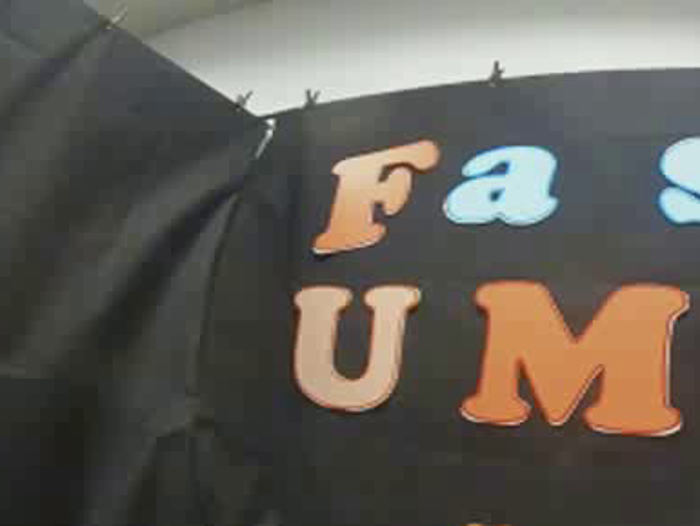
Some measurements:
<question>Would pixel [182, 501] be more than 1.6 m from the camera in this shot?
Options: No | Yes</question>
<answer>No</answer>
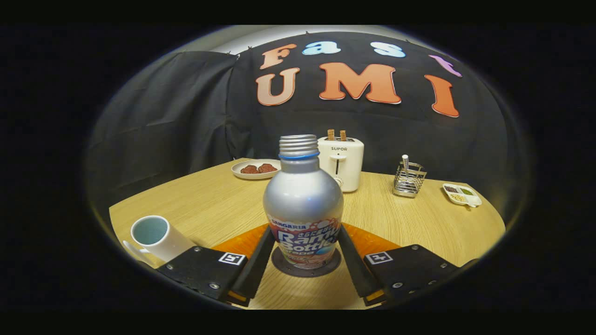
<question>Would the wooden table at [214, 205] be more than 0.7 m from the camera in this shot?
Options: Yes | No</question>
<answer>No</answer>
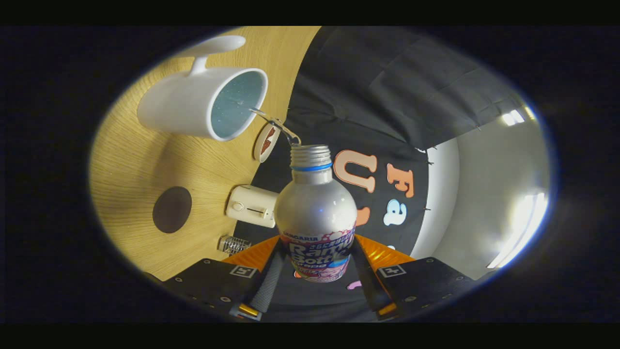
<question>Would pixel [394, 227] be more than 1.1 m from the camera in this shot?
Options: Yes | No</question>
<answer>No</answer>
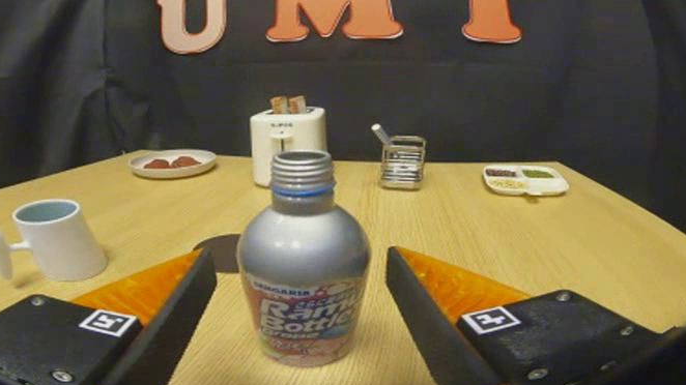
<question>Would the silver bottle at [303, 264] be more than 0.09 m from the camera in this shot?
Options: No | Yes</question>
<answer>Yes</answer>
